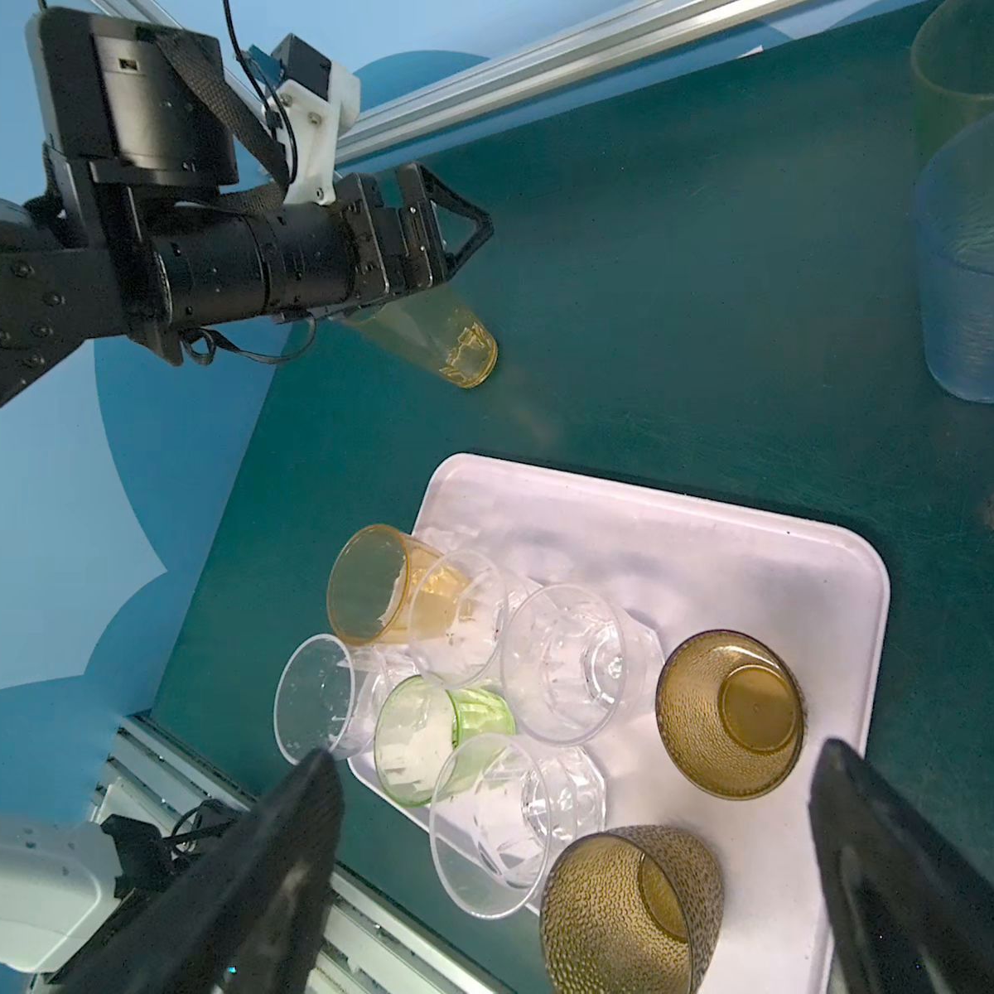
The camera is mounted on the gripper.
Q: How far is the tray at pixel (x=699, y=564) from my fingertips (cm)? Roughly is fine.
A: around 31 cm
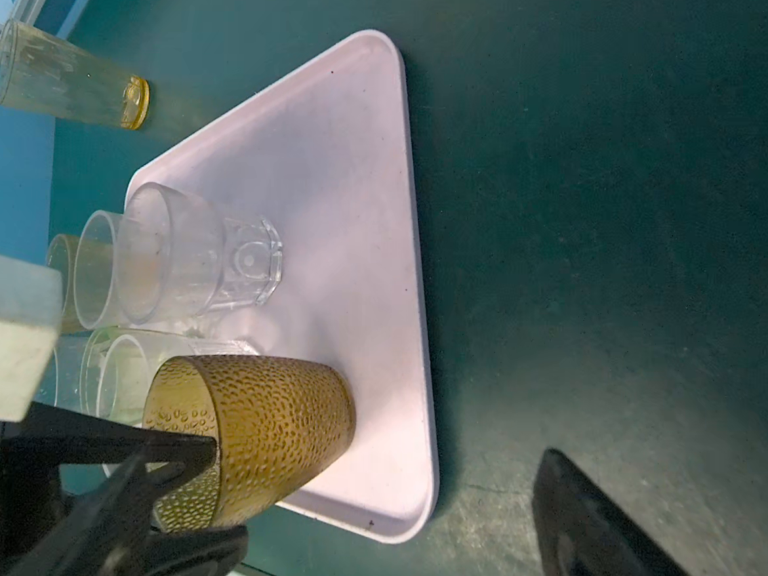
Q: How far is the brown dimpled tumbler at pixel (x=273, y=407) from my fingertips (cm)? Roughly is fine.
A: around 13 cm
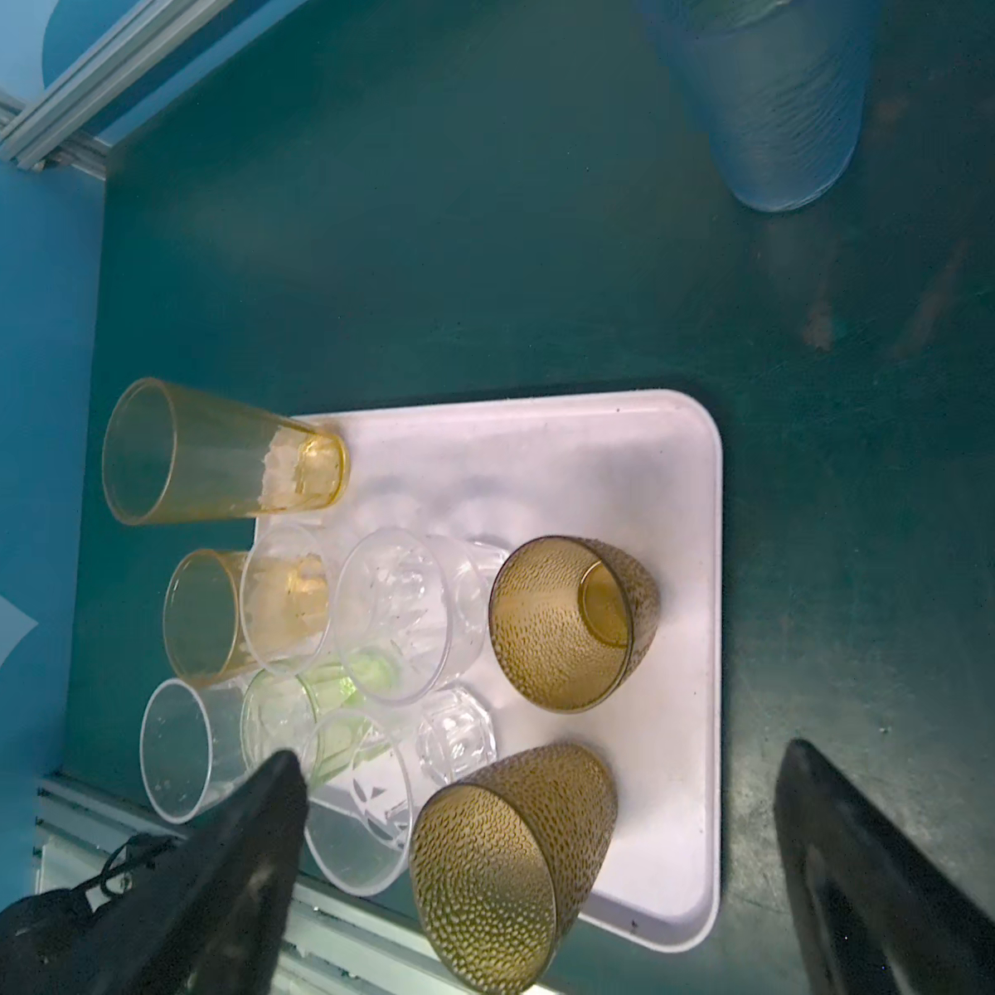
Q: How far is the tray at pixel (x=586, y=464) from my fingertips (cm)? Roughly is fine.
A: around 26 cm
